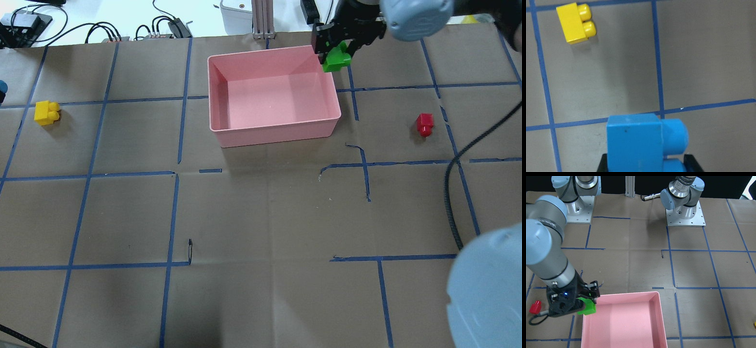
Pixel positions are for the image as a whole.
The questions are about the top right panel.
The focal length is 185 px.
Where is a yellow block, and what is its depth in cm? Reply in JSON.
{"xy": [575, 23], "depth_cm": 34.8}
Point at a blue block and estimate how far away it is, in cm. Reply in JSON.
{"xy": [636, 152], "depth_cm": 12.1}
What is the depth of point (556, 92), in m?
0.389
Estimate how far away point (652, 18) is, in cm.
38.6
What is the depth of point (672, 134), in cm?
12.7
